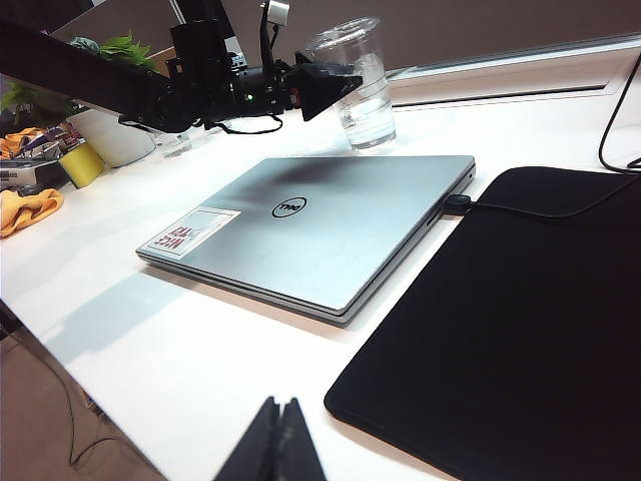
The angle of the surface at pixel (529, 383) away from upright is 90°.
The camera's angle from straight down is 61°.
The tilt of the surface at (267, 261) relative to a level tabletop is 0°.
